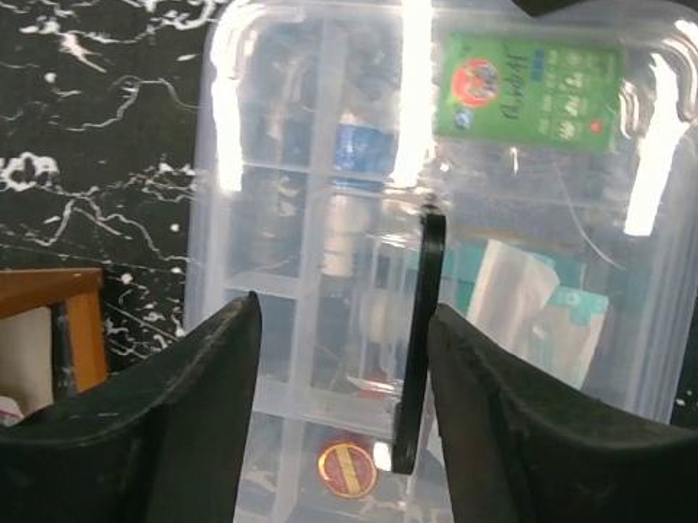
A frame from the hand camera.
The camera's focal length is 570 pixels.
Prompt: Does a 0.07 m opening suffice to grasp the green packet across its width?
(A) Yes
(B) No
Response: A

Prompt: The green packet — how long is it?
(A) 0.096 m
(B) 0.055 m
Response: B

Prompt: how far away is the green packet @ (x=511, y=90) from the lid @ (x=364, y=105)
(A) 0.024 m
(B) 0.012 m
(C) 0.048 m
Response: C

